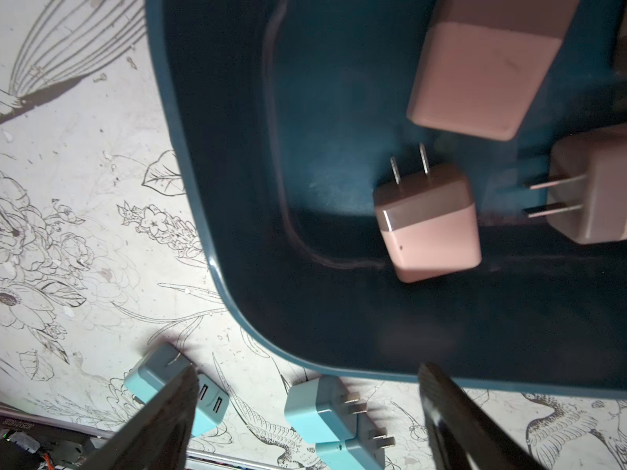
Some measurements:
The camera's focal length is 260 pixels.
Q1. Can you tell me whether the spot at pixel (614, 313) or the spot at pixel (315, 428) is closer to the camera?
A1. the spot at pixel (614, 313)

Q2. Can you tell me whether the spot at pixel (493, 276) or the spot at pixel (121, 433) is closer to the camera?
A2. the spot at pixel (121, 433)

Q3. Can you tell me whether the spot at pixel (322, 214) or the spot at pixel (205, 278) is closer to the camera?
A3. the spot at pixel (322, 214)

Q4. Need depth of the spot at pixel (257, 96) from the camera. Roughly is fine.
A4. about 13 centimeters

Q5. What is the direct line distance between the spot at pixel (493, 276) and the spot at pixel (121, 433)? Roughly is fine.
A5. about 17 centimeters

Q6. Estimate the true distance between the spot at pixel (315, 428) and the spot at pixel (614, 313). Roughly is fine.
A6. about 19 centimeters

